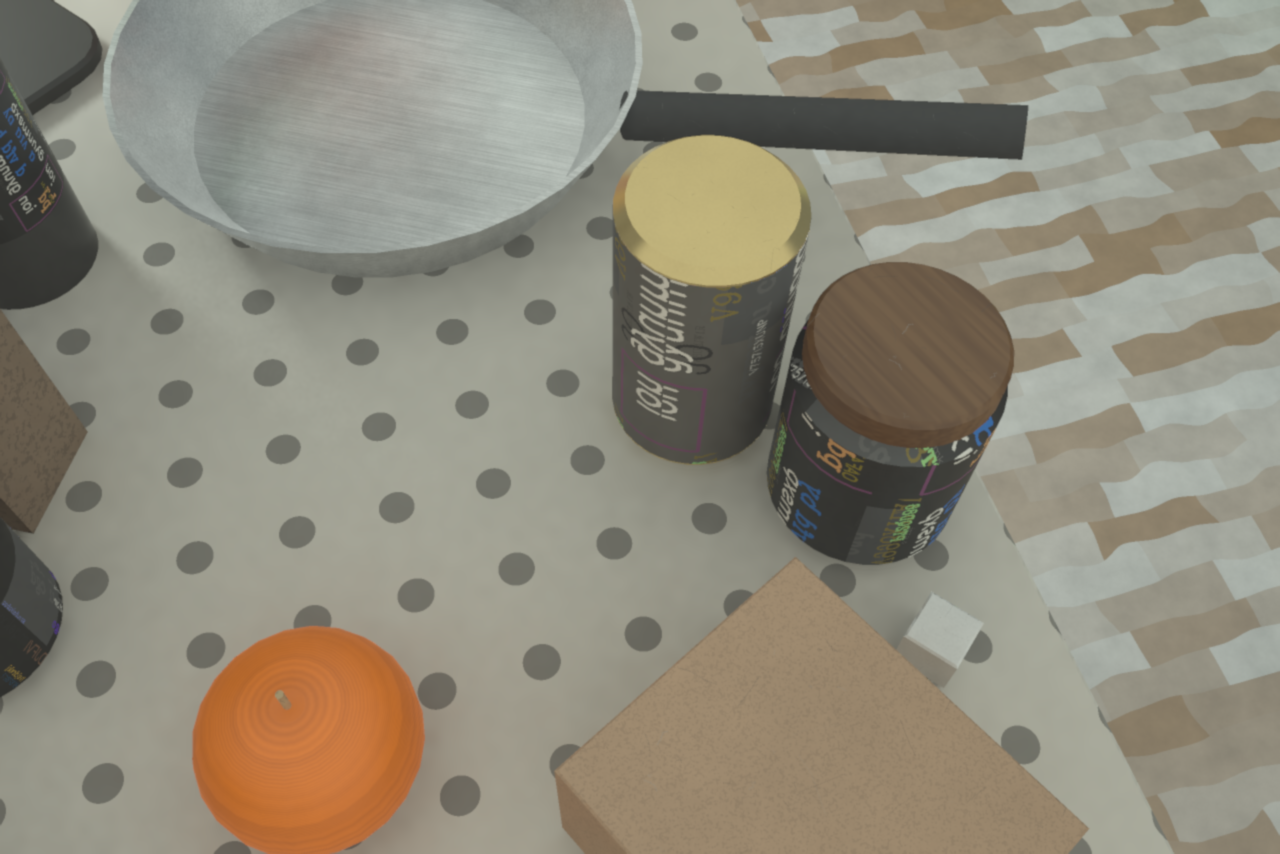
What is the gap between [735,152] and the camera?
0.404 meters

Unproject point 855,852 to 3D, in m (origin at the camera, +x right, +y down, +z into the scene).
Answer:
(0.060, 0.119, 0.335)

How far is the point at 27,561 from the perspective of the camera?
412 mm

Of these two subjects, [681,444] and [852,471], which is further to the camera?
[681,444]

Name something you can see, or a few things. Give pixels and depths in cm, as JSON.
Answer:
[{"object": "block", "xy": [939, 639], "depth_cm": 42.1}, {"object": "jar", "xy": [887, 410], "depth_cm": 37.6}]

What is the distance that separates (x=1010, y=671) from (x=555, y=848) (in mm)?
176

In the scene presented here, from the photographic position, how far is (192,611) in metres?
0.443

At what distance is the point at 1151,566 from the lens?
1.317m

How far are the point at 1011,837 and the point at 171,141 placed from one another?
454mm

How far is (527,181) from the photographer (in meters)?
0.554

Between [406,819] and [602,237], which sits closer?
[406,819]

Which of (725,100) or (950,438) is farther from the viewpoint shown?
(725,100)

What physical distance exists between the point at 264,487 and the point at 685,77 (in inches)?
11.47

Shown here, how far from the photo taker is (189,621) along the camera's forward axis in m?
0.441

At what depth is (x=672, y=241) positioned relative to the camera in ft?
1.257

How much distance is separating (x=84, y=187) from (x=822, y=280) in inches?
13.44

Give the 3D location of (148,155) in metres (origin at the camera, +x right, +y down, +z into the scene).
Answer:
(-0.213, -0.118, 0.517)

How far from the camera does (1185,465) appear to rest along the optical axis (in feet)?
4.548
